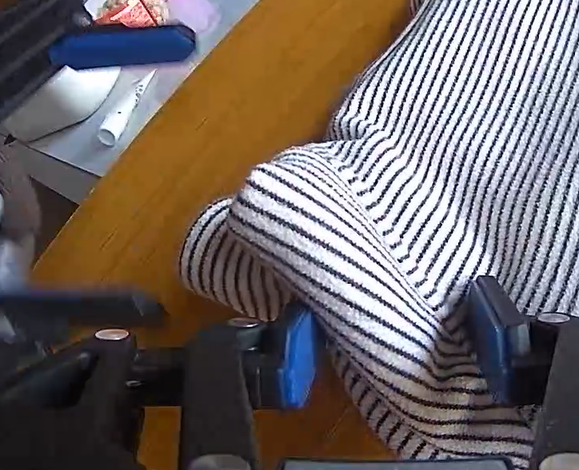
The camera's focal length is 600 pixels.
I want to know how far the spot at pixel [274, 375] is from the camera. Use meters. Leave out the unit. 0.098
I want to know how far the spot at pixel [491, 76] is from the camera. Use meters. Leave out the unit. 0.194
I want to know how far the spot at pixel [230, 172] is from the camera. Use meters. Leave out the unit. 0.321
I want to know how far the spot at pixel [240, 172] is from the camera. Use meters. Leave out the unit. 0.316
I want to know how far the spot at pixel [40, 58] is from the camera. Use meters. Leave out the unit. 0.231
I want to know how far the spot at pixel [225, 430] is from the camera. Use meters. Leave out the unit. 0.070
